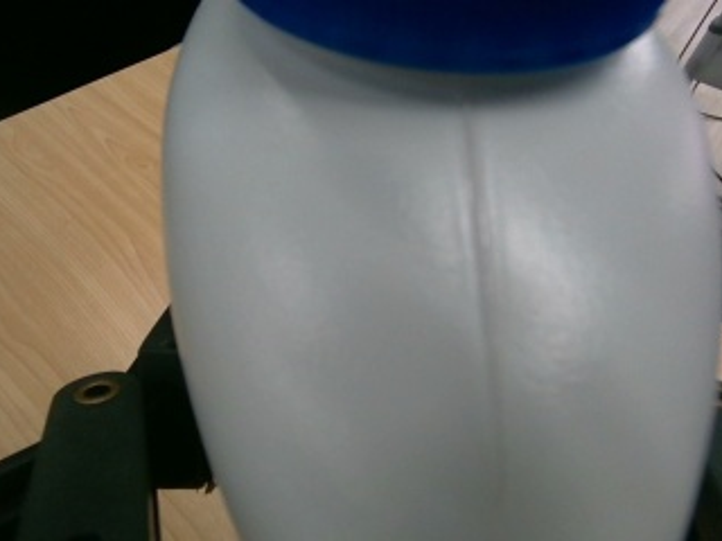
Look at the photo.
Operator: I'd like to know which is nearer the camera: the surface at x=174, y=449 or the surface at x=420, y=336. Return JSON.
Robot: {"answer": "surface at x=420, y=336"}
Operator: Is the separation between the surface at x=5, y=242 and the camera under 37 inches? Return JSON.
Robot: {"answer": true}
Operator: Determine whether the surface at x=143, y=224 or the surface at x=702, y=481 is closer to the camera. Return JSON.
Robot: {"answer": "surface at x=702, y=481"}
